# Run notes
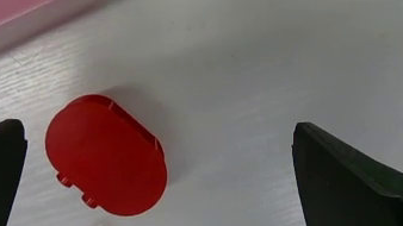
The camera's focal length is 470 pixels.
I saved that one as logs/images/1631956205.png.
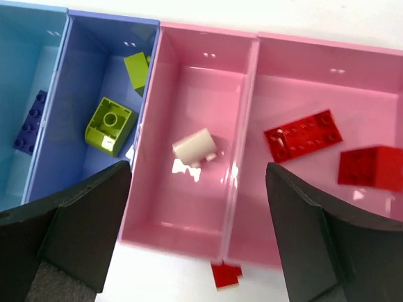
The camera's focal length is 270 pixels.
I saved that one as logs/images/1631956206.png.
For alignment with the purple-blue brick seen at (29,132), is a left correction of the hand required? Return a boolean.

true

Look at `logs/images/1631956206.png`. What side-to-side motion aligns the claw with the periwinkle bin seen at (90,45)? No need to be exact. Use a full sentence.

The lateral shift required before the jaws line up with the periwinkle bin seen at (90,45) is 10 centimetres left.

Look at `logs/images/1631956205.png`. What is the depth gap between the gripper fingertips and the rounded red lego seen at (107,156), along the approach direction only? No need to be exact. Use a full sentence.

Along where the gripper points, the separation between its tips and the rounded red lego seen at (107,156) is 3 centimetres.

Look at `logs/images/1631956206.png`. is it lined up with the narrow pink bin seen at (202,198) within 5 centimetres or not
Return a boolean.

false

